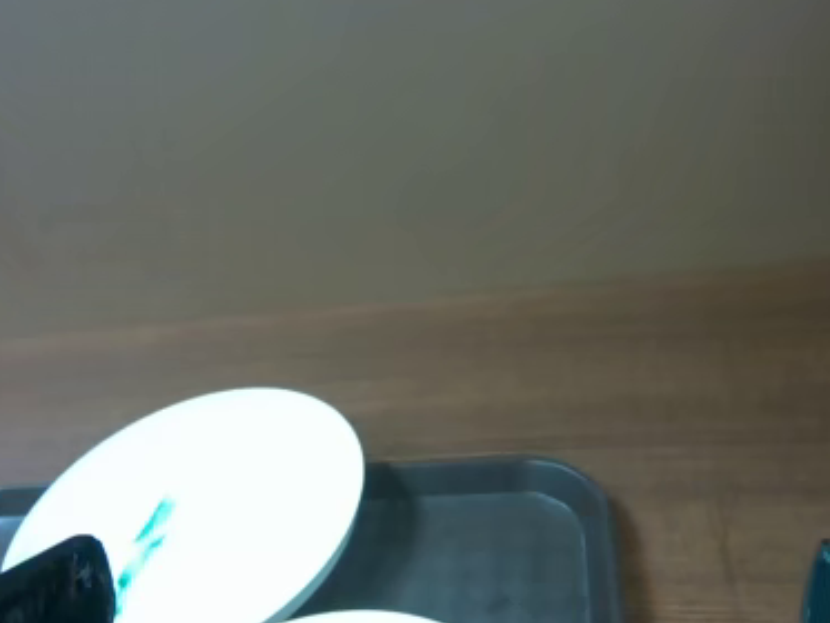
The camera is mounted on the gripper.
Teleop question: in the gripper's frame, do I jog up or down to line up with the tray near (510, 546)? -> down
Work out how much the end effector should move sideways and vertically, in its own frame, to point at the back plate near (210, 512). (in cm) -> 13.7 centimetres left and 19.2 centimetres down
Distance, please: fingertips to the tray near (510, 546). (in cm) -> 27.0 centimetres
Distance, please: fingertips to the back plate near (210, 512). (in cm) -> 33.4 centimetres
